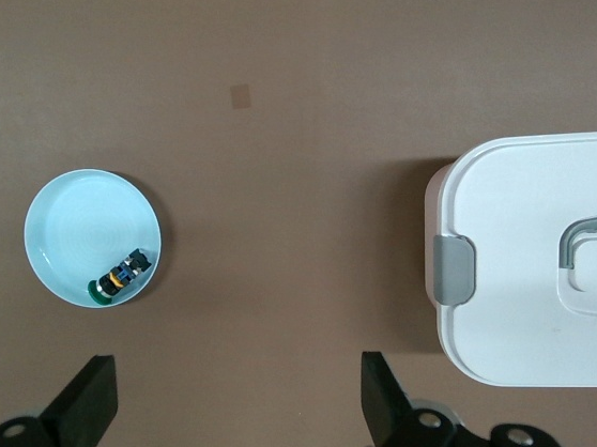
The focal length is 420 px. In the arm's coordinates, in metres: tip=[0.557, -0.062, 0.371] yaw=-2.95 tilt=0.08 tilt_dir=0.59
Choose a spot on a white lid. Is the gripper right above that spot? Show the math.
White lid: pixel (526, 326)
Spot straight below the gripper: (280, 216)
Error right in the image ~ 0.233 m
Error up in the image ~ -0.084 m
Image right, in the arm's axes = (cos(yaw), sin(yaw)) = (cos(-2.95), sin(-2.95)) = (-0.982, -0.190)
Image up, in the arm's axes = (-sin(yaw), cos(yaw)) = (0.190, -0.982)
Move = error right * image right + error up * image up = 0.233 * (-0.982, -0.190) + (-0.084) * (0.190, -0.982) = (-0.245, 0.038) m
Target = tip + move = (0.557, -0.062) + (-0.245, 0.038) = (0.312, -0.024) m
Distance to move = sqrt((-0.245)**2 + 0.038**2) = 0.248 m
Lined up (within 0.02 m)? 0.248 >= 0.02, so no
